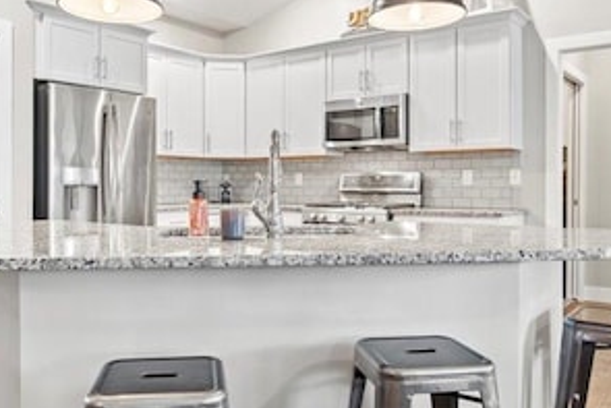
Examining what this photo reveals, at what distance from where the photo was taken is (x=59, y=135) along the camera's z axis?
423cm

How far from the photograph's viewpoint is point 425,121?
4.92 meters

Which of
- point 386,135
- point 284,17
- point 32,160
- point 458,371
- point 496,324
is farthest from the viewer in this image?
point 284,17

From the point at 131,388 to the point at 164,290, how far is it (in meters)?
0.45

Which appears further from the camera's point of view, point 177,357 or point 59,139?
point 59,139

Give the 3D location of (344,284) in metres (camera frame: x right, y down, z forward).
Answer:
(0.11, 0.24, 1.92)

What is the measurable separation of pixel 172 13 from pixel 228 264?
4.81m

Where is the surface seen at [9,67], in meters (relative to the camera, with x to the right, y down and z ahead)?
(-1.91, -0.88, 3.98)

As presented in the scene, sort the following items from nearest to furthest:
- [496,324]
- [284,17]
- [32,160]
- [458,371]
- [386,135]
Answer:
[458,371], [496,324], [32,160], [386,135], [284,17]

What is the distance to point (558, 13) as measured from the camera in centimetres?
462

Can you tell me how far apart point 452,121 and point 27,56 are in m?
3.01

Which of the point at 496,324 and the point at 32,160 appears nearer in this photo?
the point at 496,324

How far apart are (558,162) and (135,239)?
357 cm

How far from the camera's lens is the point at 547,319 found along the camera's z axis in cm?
231

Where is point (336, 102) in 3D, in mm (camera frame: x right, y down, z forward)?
(248, -854, 5374)

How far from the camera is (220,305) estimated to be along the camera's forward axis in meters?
1.85

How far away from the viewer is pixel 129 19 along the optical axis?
2594 millimetres

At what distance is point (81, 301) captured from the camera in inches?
69.6

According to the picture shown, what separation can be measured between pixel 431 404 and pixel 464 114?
3130 mm

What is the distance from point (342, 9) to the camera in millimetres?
5678

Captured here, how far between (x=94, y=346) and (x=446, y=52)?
3.75 meters

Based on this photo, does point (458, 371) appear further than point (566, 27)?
No

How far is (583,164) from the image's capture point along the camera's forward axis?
6.07 metres
